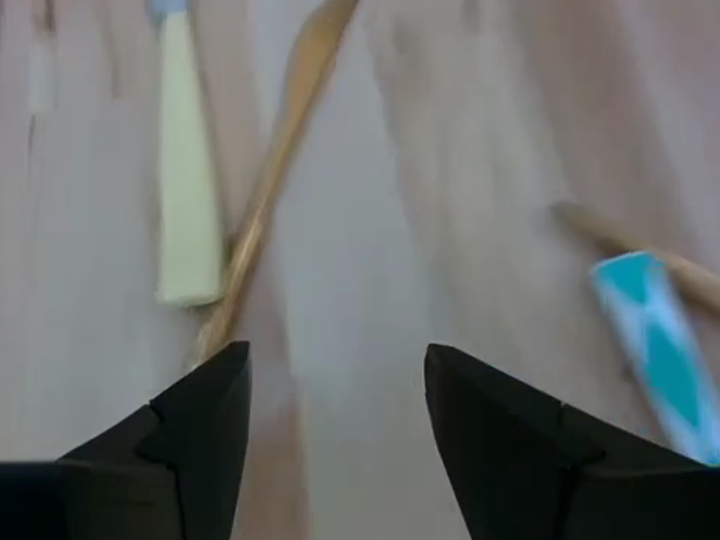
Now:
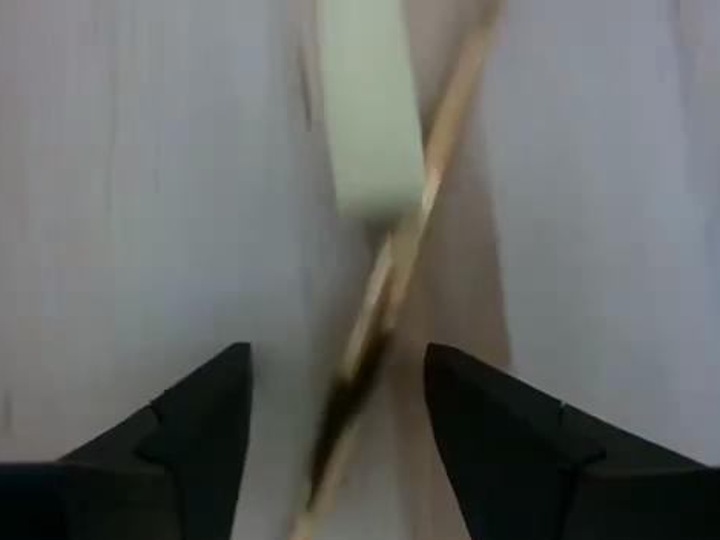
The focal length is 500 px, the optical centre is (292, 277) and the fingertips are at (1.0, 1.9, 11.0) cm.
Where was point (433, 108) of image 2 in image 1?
[236, 237]
